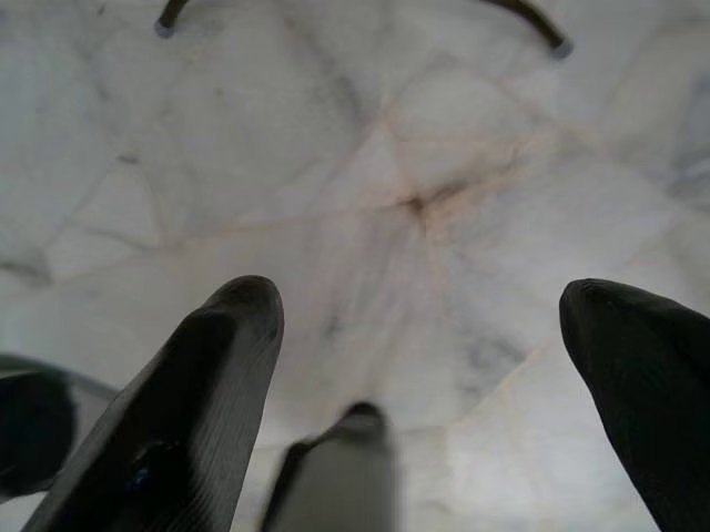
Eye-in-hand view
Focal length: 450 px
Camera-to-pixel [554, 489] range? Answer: 588 millimeters
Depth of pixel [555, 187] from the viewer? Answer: 645 millimeters
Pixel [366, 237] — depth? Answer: 663 millimeters
